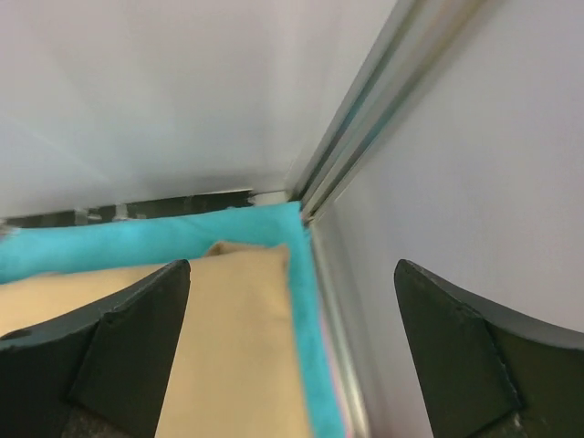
Depth comparison between the point at [135, 255] and the point at [497, 190]: which is farther?
Options: the point at [497, 190] | the point at [135, 255]
Answer:
the point at [135, 255]
how far away is the cyan t-shirt at [136, 239] from the camera in this shot
Options: 268 millimetres | 162 millimetres | 59 millimetres | 98 millimetres
Answer:
268 millimetres
Is the point at [312, 328] farther from the camera than the point at [552, 305], or is it the other way around?
Options: the point at [312, 328] | the point at [552, 305]
Answer:
the point at [312, 328]
